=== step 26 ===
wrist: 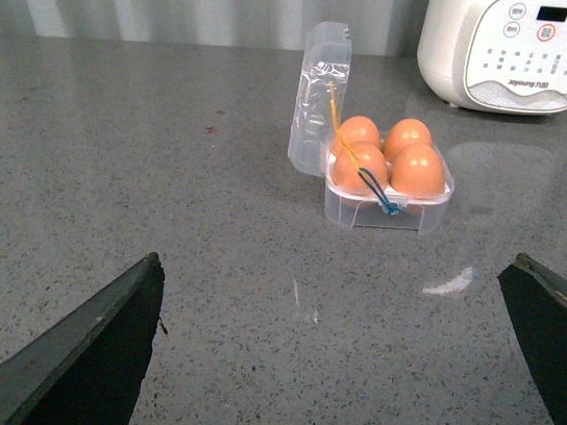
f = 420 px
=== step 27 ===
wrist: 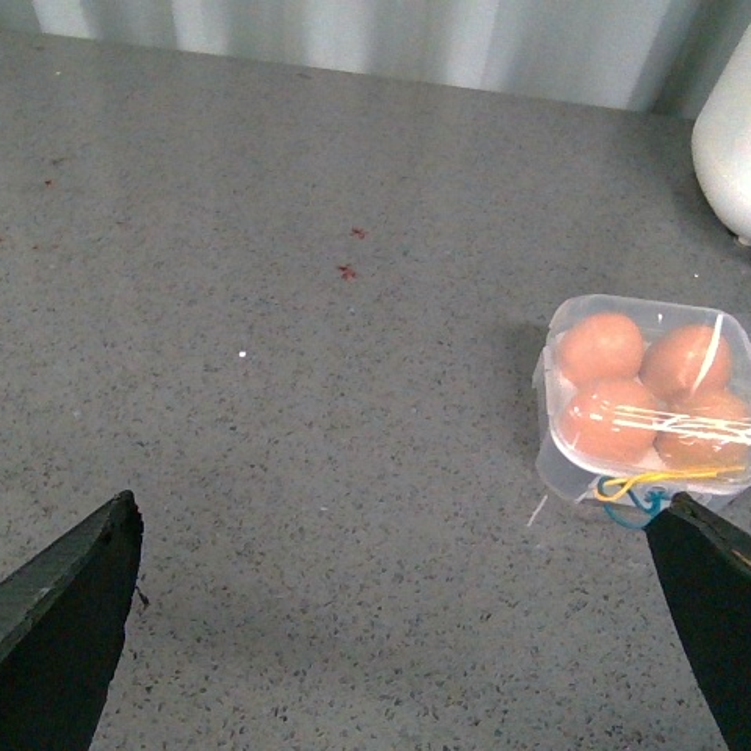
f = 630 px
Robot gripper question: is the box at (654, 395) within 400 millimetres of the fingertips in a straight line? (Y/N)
Y

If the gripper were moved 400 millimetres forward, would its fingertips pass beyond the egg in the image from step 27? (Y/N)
Y

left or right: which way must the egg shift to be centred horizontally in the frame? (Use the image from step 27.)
Left

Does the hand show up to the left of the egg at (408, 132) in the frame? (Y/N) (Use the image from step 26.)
Y

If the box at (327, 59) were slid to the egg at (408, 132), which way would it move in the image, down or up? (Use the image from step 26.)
Down

